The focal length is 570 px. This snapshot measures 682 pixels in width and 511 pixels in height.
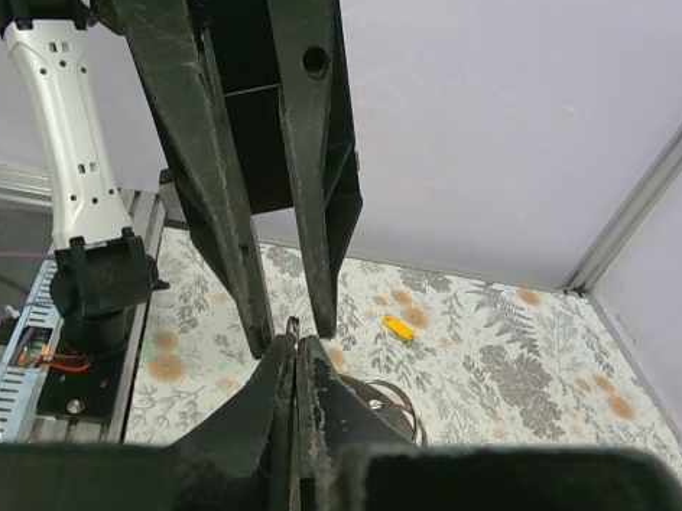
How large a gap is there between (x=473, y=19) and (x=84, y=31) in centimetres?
47.5

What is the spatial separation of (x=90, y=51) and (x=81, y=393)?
0.43 meters

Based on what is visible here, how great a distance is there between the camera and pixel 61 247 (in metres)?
0.49

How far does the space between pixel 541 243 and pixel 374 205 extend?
30.3 cm

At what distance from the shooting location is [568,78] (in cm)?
80.1

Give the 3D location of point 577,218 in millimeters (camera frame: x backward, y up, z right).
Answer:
(-957, 60, 387)

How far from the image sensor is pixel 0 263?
2.130 feet

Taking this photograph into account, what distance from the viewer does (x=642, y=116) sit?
2.797 ft

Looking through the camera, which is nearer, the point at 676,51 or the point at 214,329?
the point at 214,329

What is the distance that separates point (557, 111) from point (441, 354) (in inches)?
15.16

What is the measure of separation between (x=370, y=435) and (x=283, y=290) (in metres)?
0.68

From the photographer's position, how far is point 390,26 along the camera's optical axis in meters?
0.73

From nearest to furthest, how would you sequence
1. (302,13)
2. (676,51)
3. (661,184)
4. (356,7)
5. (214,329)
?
(302,13)
(214,329)
(356,7)
(676,51)
(661,184)

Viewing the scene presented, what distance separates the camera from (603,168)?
901 mm

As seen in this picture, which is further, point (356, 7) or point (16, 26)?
point (356, 7)

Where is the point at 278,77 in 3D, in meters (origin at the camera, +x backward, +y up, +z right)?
(-0.185, 0.058, -0.021)

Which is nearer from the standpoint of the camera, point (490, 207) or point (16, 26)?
point (16, 26)

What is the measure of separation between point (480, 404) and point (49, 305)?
0.52m

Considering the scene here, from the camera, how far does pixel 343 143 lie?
0.667ft

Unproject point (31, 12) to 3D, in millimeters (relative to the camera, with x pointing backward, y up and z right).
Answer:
(-453, 201, -256)

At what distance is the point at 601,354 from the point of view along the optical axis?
34.19 inches

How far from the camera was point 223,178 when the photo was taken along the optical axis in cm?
16.5

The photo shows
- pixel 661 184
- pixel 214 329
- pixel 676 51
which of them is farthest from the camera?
pixel 661 184
